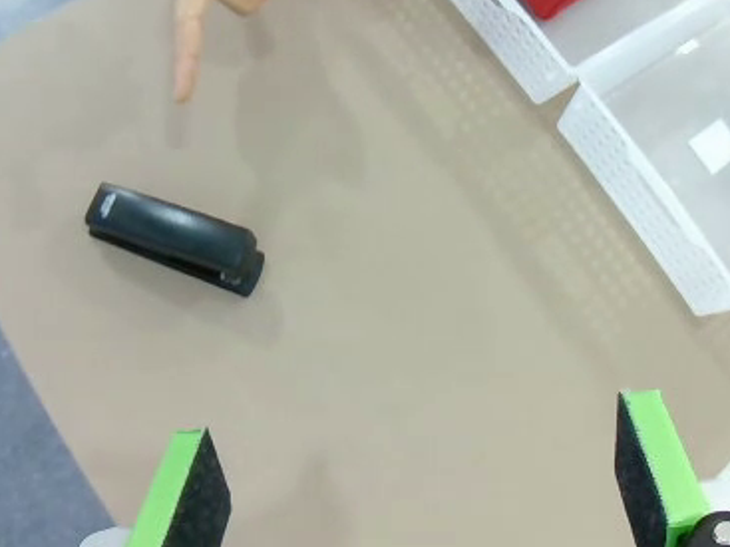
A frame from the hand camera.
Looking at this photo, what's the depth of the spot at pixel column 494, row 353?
Depth: 0.503 m.

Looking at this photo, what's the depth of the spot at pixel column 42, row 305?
Depth: 0.459 m.

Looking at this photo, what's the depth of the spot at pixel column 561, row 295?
Depth: 0.522 m.

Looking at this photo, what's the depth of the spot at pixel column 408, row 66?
Depth: 0.550 m.

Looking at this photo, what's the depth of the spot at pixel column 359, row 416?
Depth: 0.477 m.

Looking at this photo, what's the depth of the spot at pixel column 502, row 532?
Depth: 0.472 m.

